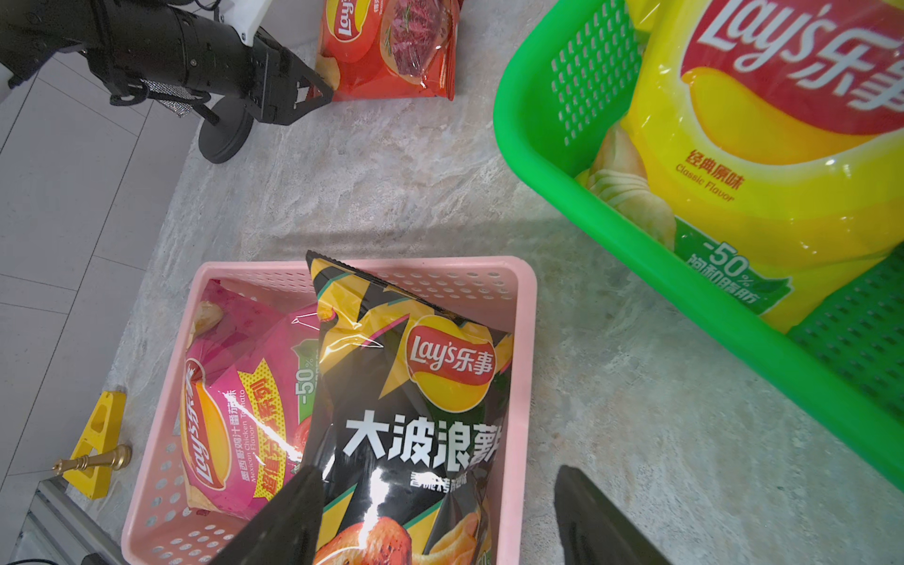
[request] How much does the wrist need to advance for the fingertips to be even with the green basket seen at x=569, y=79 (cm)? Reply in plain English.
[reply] Counting only the direction the gripper points, the green basket seen at x=569, y=79 is ahead of the jaw tips by 20.5 cm.
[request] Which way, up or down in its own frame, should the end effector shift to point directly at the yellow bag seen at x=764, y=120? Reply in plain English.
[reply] In the gripper's own frame, pointing straight at the yellow bag seen at x=764, y=120 requires the gripper to move up.
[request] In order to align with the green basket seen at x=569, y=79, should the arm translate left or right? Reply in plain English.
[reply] For alignment with the green basket seen at x=569, y=79, the direction of travel is right.
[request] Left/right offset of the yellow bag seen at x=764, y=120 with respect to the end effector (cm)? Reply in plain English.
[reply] The left/right gap between the gripper fingers and the yellow bag seen at x=764, y=120 measures 13.4 cm right.
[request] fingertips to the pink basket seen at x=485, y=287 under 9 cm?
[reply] No.
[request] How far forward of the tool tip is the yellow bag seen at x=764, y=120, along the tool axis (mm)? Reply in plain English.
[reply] Ignoring sideways offset, the yellow bag seen at x=764, y=120 is ahead of the fingertips along the tool axis by 87 mm.
